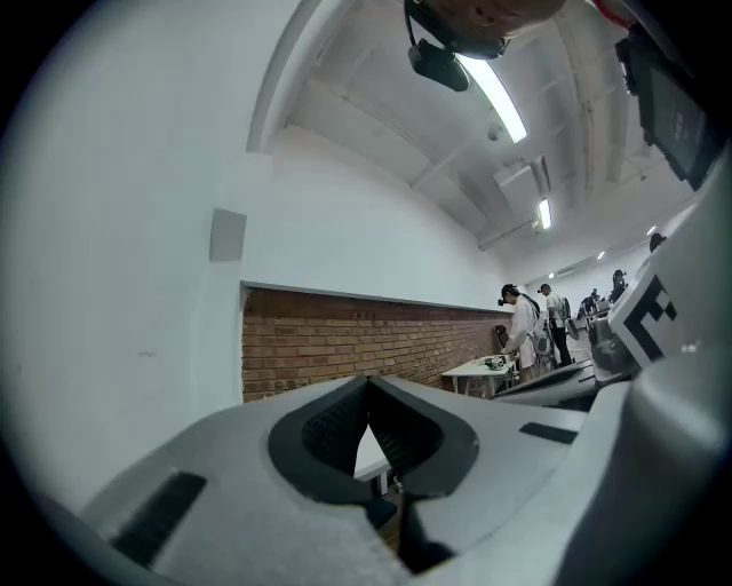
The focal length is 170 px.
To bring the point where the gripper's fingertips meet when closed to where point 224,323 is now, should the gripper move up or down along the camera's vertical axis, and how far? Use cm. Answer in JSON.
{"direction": "down", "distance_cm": 7.5}

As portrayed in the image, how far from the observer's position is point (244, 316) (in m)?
0.81

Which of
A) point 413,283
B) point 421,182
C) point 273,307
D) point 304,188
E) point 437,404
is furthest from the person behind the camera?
point 421,182

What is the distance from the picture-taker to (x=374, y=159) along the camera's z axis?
6.160 feet

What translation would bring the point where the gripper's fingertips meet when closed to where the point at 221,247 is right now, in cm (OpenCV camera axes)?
(-65.0, -25.1, 51.2)

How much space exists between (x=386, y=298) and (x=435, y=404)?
119.0 cm

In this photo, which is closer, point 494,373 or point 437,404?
point 437,404

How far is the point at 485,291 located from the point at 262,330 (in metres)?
3.31

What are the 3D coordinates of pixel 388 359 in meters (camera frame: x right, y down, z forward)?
(0.169, 0.516, 1.251)

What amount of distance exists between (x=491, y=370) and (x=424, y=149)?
2.59m

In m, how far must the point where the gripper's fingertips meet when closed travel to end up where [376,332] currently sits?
1.20

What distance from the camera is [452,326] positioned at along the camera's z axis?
1939 mm

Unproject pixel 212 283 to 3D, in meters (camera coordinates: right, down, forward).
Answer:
(-0.662, -0.038, 0.597)

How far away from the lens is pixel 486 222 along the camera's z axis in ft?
10.27

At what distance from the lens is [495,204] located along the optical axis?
8.654 ft

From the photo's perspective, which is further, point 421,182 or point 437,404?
point 421,182

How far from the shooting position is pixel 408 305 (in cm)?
158.5

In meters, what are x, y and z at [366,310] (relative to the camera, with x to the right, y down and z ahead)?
(0.004, 0.140, 1.285)

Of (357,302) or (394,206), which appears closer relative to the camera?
(357,302)

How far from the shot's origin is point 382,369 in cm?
119.5

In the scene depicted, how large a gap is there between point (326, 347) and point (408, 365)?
29.07 inches

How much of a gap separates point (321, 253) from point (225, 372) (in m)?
0.80

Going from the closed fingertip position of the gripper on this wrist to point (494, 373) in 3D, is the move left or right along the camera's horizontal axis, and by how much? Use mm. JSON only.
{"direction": "right", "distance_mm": 1061}

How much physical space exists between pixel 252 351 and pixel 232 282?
1.229 ft

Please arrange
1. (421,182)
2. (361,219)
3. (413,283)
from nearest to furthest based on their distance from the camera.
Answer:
(361,219)
(413,283)
(421,182)

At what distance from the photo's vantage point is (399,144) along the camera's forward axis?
171.6 cm

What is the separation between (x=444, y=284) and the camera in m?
1.83
